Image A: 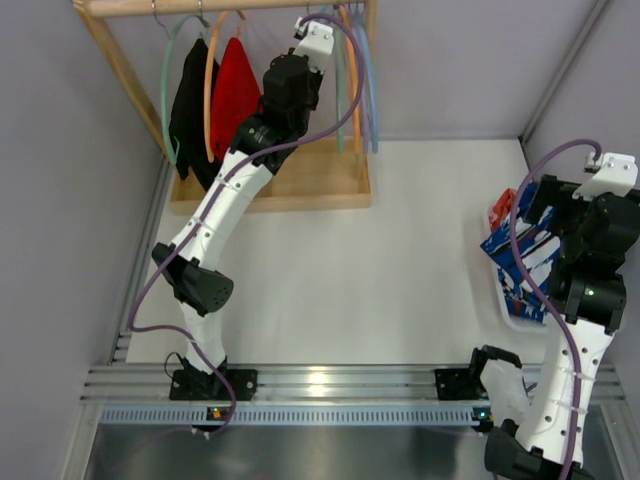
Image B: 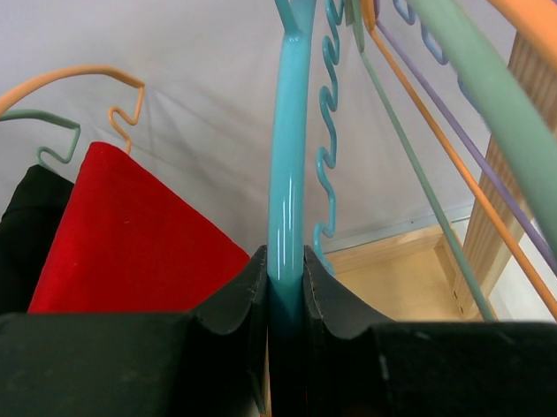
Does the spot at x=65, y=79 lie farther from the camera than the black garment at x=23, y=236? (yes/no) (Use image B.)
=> Yes
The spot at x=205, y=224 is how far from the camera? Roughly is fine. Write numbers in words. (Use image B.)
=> Thirty-six centimetres
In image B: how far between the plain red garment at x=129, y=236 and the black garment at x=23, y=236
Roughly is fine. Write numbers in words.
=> Ten centimetres
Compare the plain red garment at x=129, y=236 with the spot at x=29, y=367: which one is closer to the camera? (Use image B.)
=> The spot at x=29, y=367
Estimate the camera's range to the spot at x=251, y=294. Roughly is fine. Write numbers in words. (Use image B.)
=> Nine centimetres
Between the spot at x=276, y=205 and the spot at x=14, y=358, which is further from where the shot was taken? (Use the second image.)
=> The spot at x=276, y=205
